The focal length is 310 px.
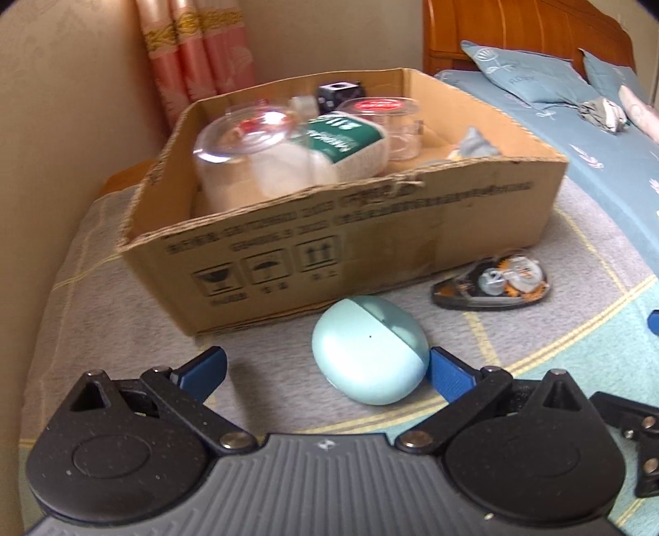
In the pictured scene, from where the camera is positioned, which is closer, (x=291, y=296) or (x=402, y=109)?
(x=291, y=296)

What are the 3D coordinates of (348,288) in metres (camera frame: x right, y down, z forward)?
(0.012, 0.006, 0.167)

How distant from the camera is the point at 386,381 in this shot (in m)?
0.120

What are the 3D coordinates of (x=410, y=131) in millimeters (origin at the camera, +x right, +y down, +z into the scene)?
(71, -122, 230)

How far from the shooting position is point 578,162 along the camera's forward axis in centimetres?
48.1

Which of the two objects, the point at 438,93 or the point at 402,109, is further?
the point at 438,93

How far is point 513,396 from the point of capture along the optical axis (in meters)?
0.078

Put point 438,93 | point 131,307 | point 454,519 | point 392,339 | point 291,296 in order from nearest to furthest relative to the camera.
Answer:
1. point 454,519
2. point 392,339
3. point 291,296
4. point 131,307
5. point 438,93

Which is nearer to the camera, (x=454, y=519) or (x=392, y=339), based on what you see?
(x=454, y=519)

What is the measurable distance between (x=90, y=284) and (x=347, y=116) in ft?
0.814

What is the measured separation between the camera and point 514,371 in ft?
0.451

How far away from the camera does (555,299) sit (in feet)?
0.529

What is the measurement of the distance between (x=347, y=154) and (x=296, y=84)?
172 mm

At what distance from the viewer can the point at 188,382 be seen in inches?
3.91

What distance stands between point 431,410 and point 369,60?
4.464 ft

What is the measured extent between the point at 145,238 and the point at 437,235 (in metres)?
0.138

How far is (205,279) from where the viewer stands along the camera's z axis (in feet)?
0.441

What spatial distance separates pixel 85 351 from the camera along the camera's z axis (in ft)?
0.535

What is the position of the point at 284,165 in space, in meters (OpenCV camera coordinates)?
(-0.016, -0.044, 0.114)

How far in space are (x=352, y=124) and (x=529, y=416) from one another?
20.3 centimetres

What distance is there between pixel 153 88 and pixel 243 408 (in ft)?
2.291

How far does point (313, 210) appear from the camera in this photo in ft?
0.399

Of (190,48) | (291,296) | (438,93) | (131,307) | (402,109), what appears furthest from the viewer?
(190,48)
